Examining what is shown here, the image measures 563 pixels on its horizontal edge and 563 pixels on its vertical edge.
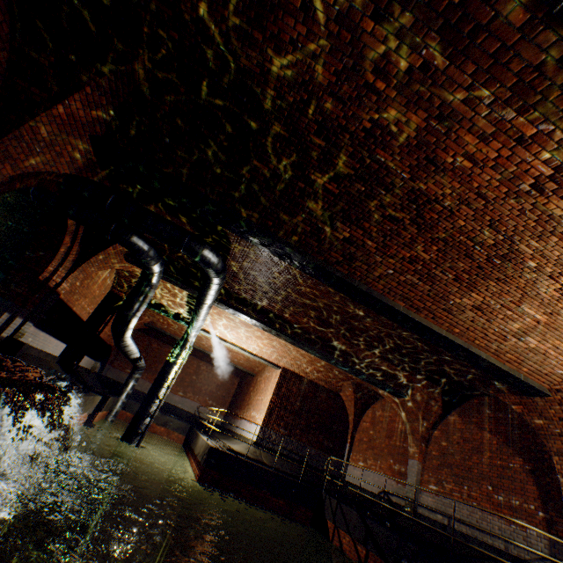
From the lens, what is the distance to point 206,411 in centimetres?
2202

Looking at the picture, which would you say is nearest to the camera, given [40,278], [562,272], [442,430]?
[562,272]

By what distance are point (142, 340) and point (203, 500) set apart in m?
15.0

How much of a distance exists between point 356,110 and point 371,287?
12.1 feet

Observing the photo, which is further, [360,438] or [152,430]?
[152,430]

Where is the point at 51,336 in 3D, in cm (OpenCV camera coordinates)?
(-830, 198, 1016)

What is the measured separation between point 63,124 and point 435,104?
232 inches

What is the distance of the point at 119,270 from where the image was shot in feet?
41.1

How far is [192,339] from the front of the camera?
1407 centimetres

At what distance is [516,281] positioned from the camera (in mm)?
5141

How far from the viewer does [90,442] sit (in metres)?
14.8

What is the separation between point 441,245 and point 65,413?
10.6 metres

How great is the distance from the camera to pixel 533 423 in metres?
7.68

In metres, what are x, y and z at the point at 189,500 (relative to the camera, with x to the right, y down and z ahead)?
(-3.24, 7.70, 9.92)

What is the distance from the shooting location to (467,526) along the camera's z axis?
841cm

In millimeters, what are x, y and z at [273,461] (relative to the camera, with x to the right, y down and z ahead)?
(-379, 8163, 12773)

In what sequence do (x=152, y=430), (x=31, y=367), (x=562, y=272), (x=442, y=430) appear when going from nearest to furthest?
(x=562, y=272)
(x=31, y=367)
(x=442, y=430)
(x=152, y=430)

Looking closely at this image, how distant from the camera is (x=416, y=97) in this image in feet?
10.8

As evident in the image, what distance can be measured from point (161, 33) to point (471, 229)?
5.41m

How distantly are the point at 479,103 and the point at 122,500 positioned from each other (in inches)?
888

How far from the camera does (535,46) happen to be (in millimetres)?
2514

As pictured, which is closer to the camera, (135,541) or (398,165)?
(398,165)
